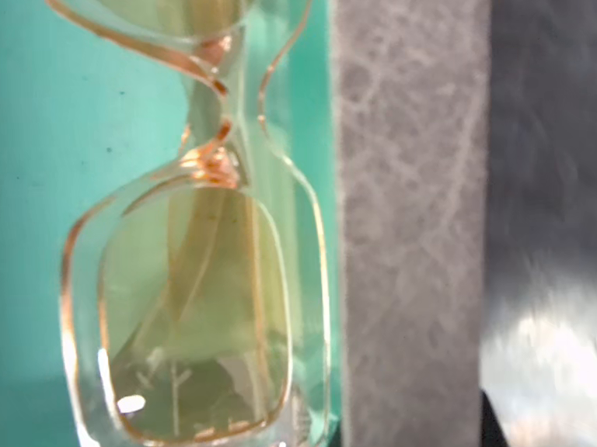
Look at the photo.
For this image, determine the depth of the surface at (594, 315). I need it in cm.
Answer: Its depth is about 10cm.
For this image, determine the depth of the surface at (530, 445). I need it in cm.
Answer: Its depth is about 12cm.
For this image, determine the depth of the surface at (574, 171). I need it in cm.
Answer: Its depth is about 10cm.
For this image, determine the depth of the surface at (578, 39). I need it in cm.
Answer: Its depth is about 9cm.
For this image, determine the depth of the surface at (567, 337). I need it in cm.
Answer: Its depth is about 11cm.
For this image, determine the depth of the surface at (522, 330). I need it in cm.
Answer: Its depth is about 11cm.
